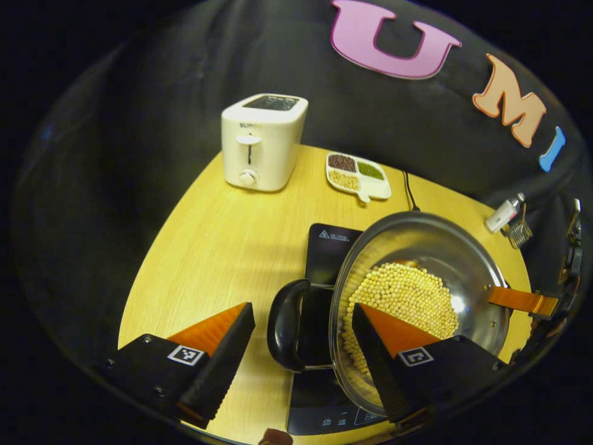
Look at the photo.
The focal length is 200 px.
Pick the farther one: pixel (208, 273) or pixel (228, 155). pixel (228, 155)
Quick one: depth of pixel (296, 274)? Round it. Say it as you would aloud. twenty-six centimetres
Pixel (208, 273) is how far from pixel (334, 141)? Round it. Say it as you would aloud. forty-eight centimetres
